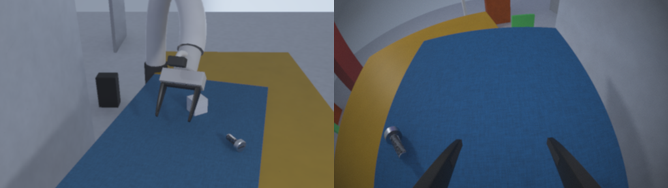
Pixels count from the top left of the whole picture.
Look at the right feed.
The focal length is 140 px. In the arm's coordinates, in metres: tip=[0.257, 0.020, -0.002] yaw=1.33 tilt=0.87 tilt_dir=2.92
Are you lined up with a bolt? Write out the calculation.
Bolt: pixel (397, 143)
Spot straight below the gripper: (505, 153)
Offset right in the image: about -0.156 m
Offset up in the image: about -0.001 m
Image right, in the arm's axes = (cos(yaw), sin(yaw)) = (cos(1.33), sin(1.33)) = (0.238, 0.971)
Image up, in the arm's axes = (-sin(yaw), cos(yaw)) = (-0.971, 0.238)
Move = offset right * image right + offset up * image up = -0.156 * (0.238, 0.971) + (-0.001) * (-0.971, 0.238) = (-0.036, -0.152) m
Goal = tip + move = (0.257, 0.020) + (-0.036, -0.152) = (0.221, -0.132) m
Length of the move = sqrt((-0.036)^2 + (-0.152)^2) = 0.156 m
Lined up (within 0.02 m)? 0.156 >= 0.02, so no
